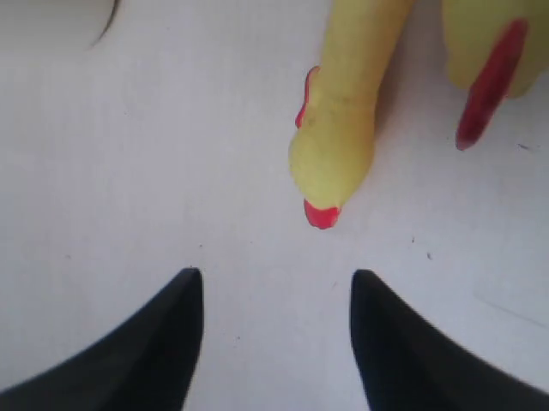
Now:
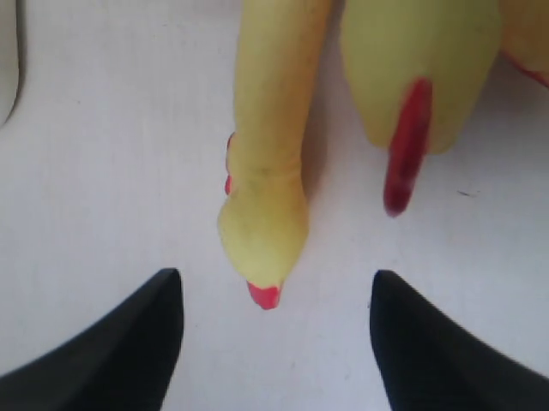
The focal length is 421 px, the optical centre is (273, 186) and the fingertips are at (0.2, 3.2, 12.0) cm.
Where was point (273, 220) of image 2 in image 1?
[344, 147]
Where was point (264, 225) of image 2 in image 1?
[336, 151]
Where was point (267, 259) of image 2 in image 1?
[332, 181]
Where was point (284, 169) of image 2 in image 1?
[362, 101]
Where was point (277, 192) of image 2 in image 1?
[352, 122]
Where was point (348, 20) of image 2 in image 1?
out of view
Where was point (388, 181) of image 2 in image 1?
[466, 113]
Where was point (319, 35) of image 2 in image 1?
out of view
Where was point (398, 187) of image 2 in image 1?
[476, 117]
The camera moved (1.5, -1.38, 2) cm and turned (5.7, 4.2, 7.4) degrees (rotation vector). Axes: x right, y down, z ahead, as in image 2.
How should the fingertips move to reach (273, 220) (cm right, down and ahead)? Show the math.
Same point in image 1: (344, 147)
Lens distortion: small
Without the rotation = (344, 147) rotated by (-5.7, -4.2, -7.4) degrees = (310, 182)
Disparity in y = 182 - 220 = -38 px
Pixels from centre = 182 - 186 = -4 px
Depth = (focal length * move down - pixels from centre * move ahead) / disparity = (421 * (-1.38) - (-4) * 2) / (-38) = (-580.98 - (-8)) / (-38) = -572.98 / (-38) = 15.1 cm
Right of the camera = (x - centre x) * depth / focal length = (273 - 273) * 15.1 / 421 = 0.0 cm
Down from the camera = (y - centre y) * depth / focal length = (220 - 186) * 15.1 / 421 = 1.2 cm
Offset = (right, down, depth) - fingertips = (0.0, 1.2, 15.1) - (0.2, 3.2, 12.0) = (-0.2, -2.0, 3.1) cm
Would closing now pinch that exact spot? no
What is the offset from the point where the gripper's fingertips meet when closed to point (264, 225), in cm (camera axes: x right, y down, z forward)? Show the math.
Same point in image 1: (336, 151)
Lens distortion: small
Without the rotation = (336, 151) rotated by (-5.7, -4.2, -7.4) degrees = (302, 187)
Disparity in x = 302 - 264 = 38 px
Pixels from centre = 302 - 273 = 29 px
Depth = (focal length * move right - pixels from centre * move ahead) / disparity = (421 * 1.5 - 29 * 2) / 38 = (631.5 - 58) / 38 = 573.5 / 38 = 15.1 cm
Right of the camera = (x - centre x) * depth / focal length = (264 - 273) * 15.1 / 421 = -0.3 cm
Down from the camera = (y - centre y) * depth / focal length = (225 - 186) * 15.1 / 421 = 1.4 cm
Offset = (right, down, depth) - fingertips = (-0.3, 1.4, 15.1) - (0.2, 3.2, 12.0) = (-0.5, -1.8, 3.1) cm
Would closing now pinch that exact spot? no
